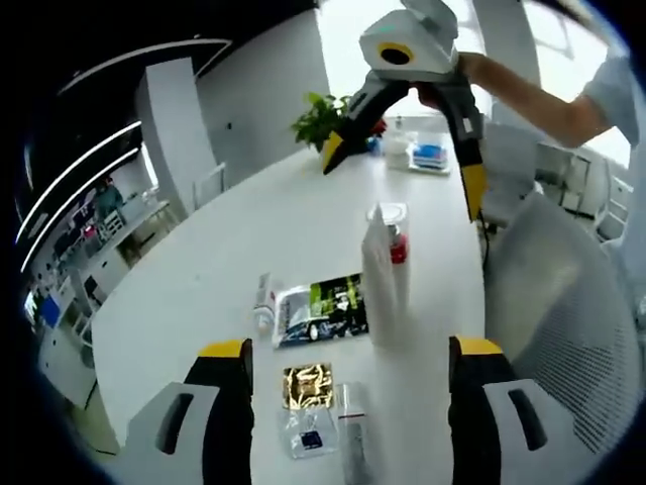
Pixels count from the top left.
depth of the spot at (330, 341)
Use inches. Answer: 10.7 in
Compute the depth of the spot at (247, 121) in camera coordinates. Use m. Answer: 2.196 m
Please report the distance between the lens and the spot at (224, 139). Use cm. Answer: 240.2 cm
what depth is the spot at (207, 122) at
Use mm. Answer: 2277 mm
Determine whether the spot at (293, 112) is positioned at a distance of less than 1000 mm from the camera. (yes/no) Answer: No
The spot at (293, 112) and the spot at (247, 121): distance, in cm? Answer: 66.9 cm
